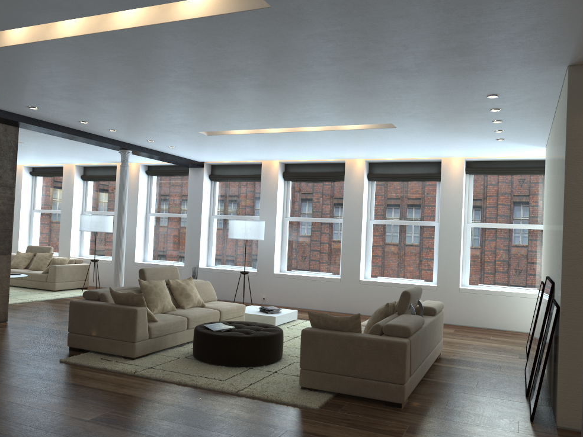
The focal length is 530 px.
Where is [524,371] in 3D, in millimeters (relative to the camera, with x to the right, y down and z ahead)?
(2738, 1804, 6194)

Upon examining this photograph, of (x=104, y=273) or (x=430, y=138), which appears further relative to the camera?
(x=104, y=273)

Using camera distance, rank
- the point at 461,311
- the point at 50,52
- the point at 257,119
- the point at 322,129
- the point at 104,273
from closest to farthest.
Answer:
the point at 50,52 → the point at 257,119 → the point at 322,129 → the point at 461,311 → the point at 104,273

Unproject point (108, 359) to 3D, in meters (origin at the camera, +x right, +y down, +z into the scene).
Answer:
(-2.01, 1.55, 5.73)

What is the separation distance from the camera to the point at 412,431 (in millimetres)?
4059

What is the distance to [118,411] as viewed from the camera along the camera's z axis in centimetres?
420

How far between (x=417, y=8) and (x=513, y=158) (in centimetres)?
659

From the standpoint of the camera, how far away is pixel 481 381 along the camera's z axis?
18.6 feet

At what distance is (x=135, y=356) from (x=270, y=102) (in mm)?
3235

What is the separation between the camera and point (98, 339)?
5.97 metres

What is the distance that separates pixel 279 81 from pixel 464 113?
2370 mm

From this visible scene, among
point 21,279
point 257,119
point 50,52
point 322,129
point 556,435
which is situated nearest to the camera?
point 556,435

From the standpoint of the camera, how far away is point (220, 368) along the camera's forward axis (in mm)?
5628

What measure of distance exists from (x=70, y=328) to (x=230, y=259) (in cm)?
570

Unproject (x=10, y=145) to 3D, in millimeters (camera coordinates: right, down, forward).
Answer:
(-4139, -1068, 7715)

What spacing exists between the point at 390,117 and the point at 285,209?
499 centimetres

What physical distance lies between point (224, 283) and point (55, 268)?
3682mm

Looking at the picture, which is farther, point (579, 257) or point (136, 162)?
point (136, 162)

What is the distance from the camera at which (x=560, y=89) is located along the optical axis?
16.6 feet

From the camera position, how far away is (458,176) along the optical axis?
375 inches

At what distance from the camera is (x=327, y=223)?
10.8 m

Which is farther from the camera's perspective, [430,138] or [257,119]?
[430,138]

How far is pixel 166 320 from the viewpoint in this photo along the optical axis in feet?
20.9
